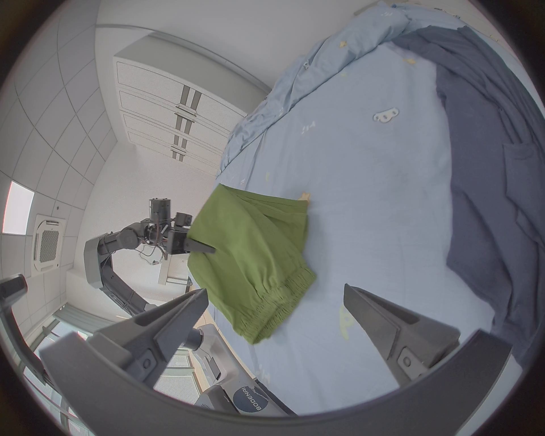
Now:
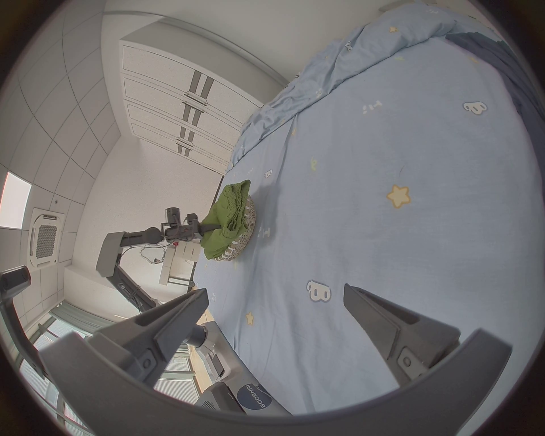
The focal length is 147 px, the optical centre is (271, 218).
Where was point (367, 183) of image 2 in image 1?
[290, 191]
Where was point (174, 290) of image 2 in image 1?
[173, 290]
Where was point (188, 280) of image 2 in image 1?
[186, 280]
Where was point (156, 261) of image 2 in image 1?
[154, 262]
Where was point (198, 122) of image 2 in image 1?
[190, 131]
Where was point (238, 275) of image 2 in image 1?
hidden
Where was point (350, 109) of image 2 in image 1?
[296, 129]
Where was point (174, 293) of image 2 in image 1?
[173, 293]
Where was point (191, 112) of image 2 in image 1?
[183, 122]
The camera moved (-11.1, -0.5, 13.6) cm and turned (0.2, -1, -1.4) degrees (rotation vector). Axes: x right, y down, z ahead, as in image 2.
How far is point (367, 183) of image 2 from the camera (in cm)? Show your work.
Match in image 1: (290, 191)
Lens distortion: too large to triangulate
Estimated depth ≈ 22.2 cm
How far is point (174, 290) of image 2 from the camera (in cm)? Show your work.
Match in image 1: (173, 290)
Lens distortion: too large to triangulate
Estimated depth ≈ 279.6 cm
